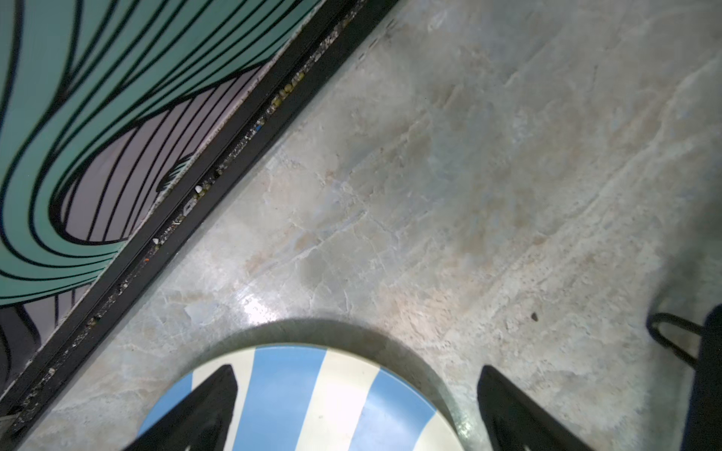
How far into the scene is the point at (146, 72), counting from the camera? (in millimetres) Close to 110 millimetres.
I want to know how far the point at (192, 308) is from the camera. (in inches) Roughly 5.6 inches.
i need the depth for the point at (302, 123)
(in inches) Around 4.9 inches.
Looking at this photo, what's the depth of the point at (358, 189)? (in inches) It's about 5.0 inches away.
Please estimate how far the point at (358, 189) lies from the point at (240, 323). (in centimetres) Straight line: 9.6 centimetres.
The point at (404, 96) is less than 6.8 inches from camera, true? Yes.
